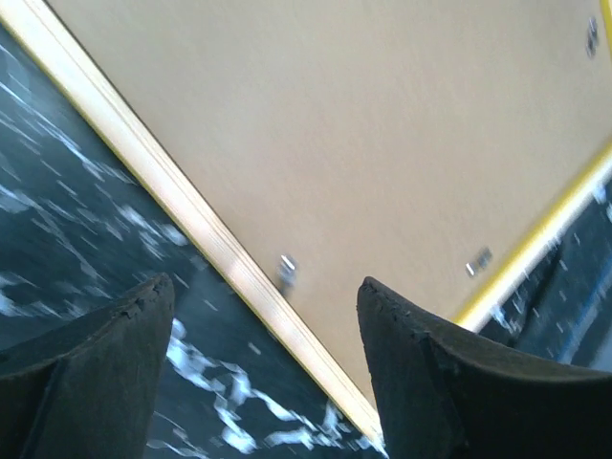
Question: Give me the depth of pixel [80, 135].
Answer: Roughly 171 mm from the viewpoint.

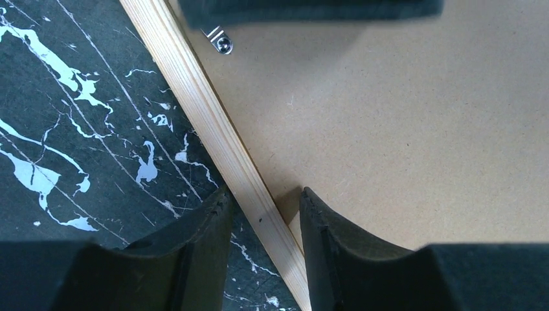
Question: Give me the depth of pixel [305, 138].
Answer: Roughly 148 mm from the viewpoint.

